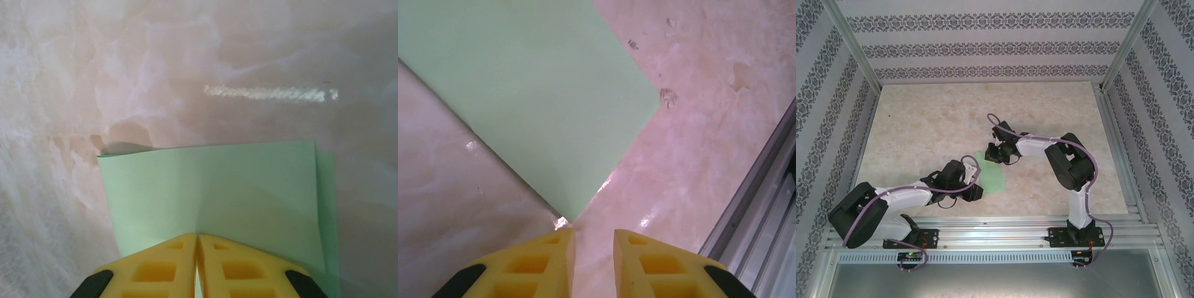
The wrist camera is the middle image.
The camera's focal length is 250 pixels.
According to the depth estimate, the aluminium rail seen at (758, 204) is 23.0 centimeters from the camera.
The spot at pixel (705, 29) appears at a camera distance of 19.8 centimeters.
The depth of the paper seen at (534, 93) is 11.4 centimeters.
